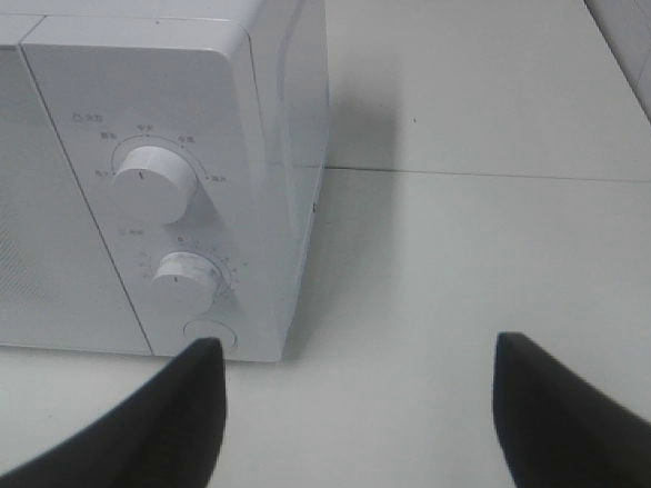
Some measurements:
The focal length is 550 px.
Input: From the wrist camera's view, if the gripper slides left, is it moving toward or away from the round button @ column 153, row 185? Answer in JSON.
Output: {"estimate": "toward"}
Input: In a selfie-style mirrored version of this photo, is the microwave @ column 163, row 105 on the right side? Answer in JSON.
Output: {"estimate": "yes"}
